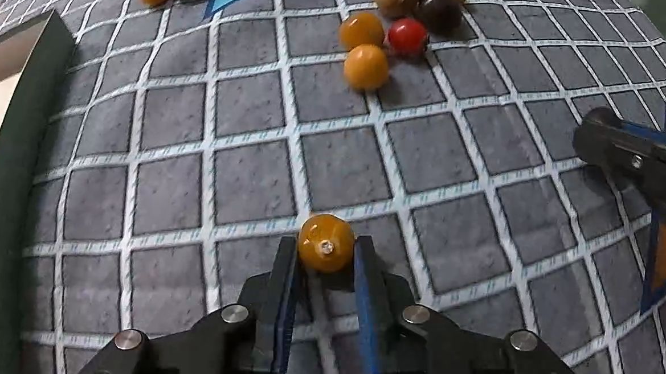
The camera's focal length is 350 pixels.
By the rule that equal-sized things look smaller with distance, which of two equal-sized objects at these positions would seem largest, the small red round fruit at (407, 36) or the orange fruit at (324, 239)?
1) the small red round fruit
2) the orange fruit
2)
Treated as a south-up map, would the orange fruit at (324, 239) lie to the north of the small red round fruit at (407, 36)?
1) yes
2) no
1)
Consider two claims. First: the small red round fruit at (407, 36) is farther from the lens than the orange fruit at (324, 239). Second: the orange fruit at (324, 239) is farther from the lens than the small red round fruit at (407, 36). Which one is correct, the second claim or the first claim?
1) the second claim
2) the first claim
2)
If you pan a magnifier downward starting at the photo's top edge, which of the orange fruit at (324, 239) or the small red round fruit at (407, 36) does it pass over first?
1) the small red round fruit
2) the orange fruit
1)
